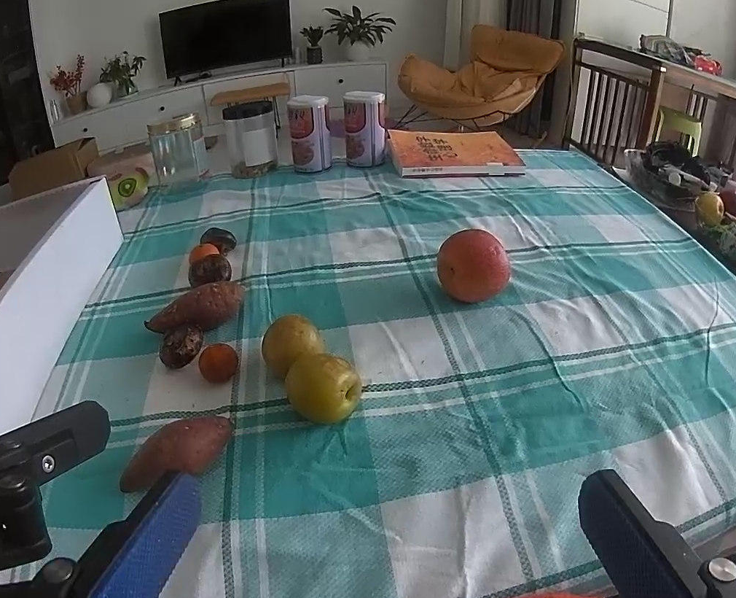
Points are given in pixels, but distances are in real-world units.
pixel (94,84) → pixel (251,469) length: 3.32 m
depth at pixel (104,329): 0.41 m
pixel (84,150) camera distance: 2.41 m
